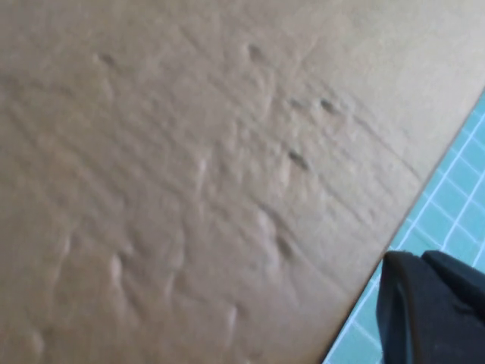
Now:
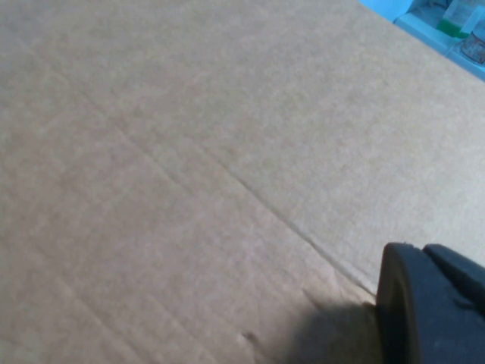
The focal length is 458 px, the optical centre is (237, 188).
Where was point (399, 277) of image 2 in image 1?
on the gripper
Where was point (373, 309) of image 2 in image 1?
on the gripper
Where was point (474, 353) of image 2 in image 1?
on the gripper
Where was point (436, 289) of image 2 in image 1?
on the gripper
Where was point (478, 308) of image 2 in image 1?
on the gripper
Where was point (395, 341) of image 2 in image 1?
on the gripper
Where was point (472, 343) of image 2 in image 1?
on the gripper
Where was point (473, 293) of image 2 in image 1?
on the gripper
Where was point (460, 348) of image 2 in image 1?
on the gripper
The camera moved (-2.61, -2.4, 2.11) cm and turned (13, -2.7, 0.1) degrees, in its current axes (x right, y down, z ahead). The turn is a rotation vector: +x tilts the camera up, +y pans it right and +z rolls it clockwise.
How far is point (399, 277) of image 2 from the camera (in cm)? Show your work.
In image 1: it moves with the camera, so can't triangulate
Depth by eye ≈ 9.9 cm
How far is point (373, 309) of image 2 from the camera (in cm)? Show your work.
In image 1: it moves with the camera, so can't triangulate
Depth by eye ≈ 12.3 cm
